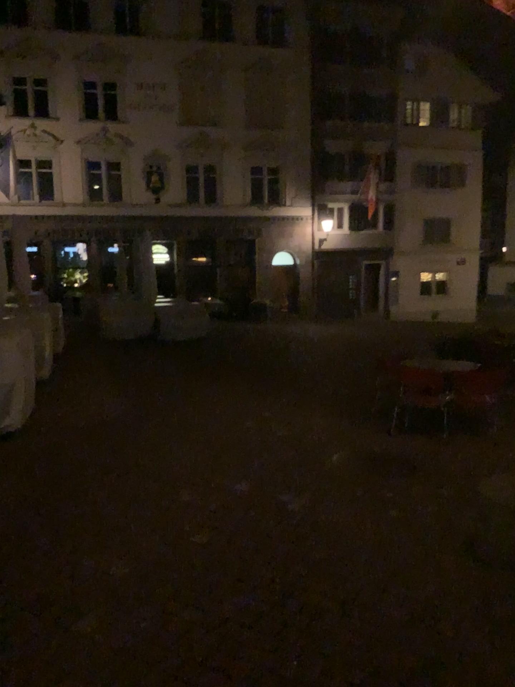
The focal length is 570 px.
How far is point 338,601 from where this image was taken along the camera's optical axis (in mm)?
2785

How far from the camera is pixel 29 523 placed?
3.46m

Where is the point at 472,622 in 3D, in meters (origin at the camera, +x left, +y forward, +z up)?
(-1.01, 2.67, -1.34)

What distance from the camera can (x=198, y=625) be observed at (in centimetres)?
253

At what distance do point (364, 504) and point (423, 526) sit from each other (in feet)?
1.49

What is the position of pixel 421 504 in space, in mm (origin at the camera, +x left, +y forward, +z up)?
(-1169, 4066, -1196)

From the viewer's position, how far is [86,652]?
232 cm

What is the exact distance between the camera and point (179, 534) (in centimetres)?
342

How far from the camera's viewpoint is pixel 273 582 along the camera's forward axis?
293 centimetres

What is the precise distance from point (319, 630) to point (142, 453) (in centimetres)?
265

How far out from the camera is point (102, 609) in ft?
8.56

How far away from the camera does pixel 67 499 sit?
3848mm

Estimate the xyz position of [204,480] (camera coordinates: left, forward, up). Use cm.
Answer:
(40, 433, -109)

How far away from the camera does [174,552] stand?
3182 mm
